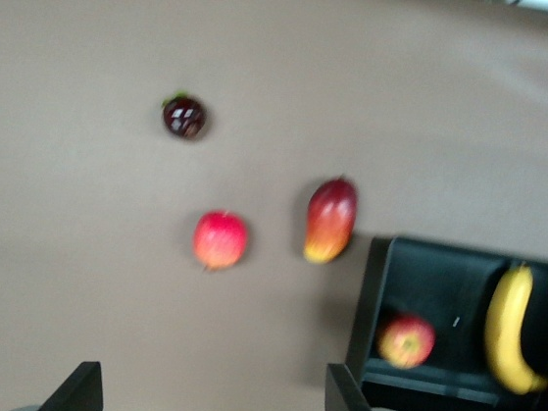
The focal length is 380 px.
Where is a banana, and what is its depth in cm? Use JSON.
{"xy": [509, 329], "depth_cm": 53.2}
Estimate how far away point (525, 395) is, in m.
0.582
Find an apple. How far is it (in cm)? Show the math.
Position in the image: (406, 341)
Edge pixels: (393, 365), (417, 316)
Span in the image = √((417 − 393)² + (365 − 316)²) = 55 px
Real span ≈ 7.4 cm
Distance from the camera = focal length × real span / span in the image = 380 × 7.4 / 55 = 51.1 cm
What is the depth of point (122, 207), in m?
0.580
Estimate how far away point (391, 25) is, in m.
0.536
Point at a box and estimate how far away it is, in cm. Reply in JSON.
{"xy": [374, 295], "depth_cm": 49.7}
